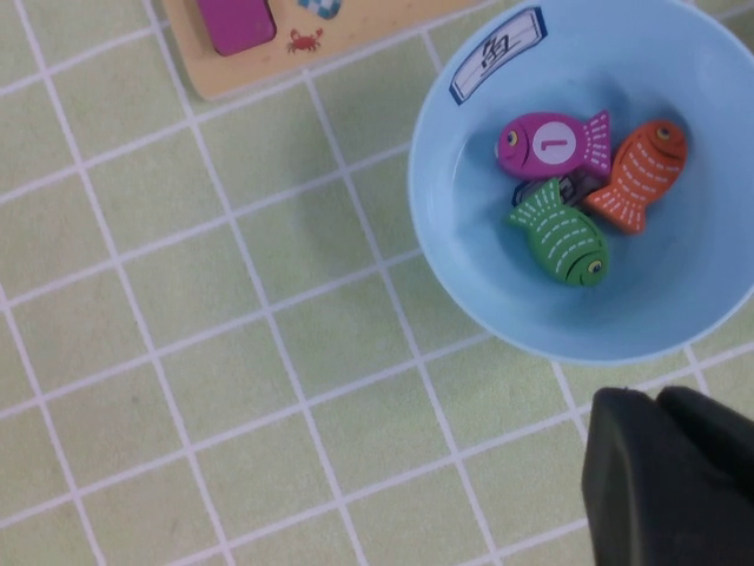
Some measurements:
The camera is 272 mm above the table.
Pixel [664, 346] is 44 mm above the table.
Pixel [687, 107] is 18 mm above the table.
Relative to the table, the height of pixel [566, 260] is 15 mm.
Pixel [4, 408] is 0 mm above the table.
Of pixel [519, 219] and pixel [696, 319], pixel [519, 219] is lower.
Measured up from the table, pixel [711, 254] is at 23 mm.
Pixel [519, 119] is 15 mm above the table.
